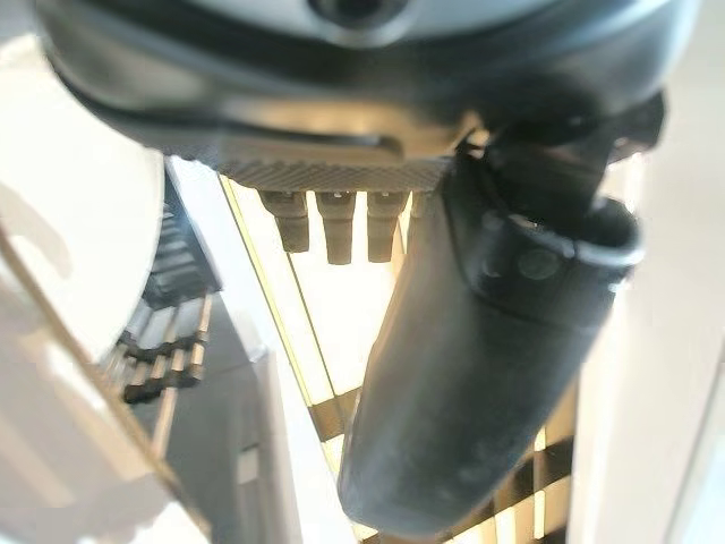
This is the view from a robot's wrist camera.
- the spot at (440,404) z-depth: 64 millimeters
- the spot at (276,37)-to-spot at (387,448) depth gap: 32 millimeters
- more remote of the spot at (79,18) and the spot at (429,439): the spot at (429,439)
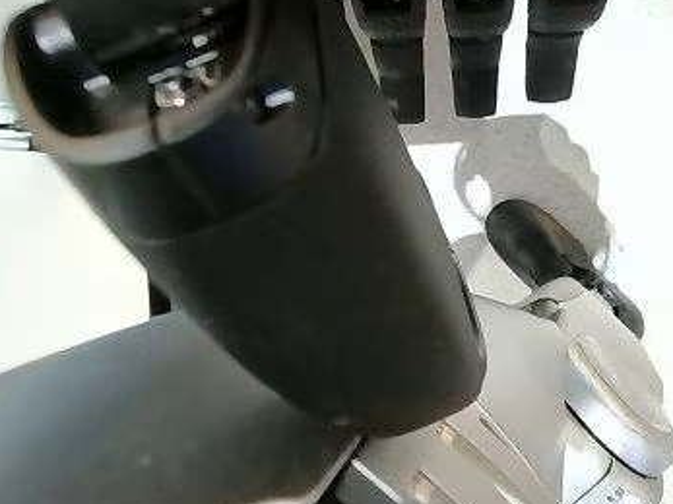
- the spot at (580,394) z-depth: 276 millimeters
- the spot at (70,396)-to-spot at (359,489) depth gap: 21 millimeters
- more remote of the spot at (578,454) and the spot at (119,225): the spot at (578,454)
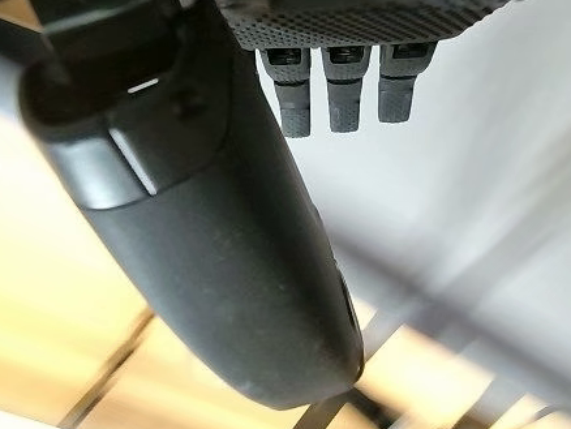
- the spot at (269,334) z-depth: 80 millimeters
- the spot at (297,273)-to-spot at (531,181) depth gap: 371 millimeters
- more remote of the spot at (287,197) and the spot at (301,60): the spot at (301,60)
